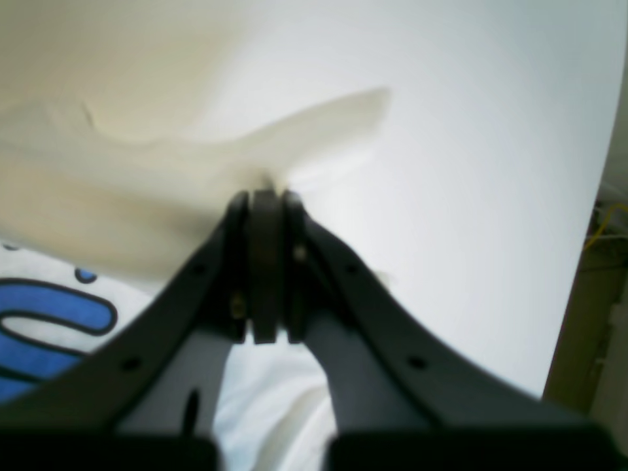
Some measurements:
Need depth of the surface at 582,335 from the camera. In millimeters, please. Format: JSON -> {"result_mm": 1350}
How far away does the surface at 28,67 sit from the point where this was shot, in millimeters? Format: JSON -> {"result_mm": 168}
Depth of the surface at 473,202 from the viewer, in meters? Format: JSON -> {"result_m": 0.263}
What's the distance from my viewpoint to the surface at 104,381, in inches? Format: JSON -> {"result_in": 2.0}
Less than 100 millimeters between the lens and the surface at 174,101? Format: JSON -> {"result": false}
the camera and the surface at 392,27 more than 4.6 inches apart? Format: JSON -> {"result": true}
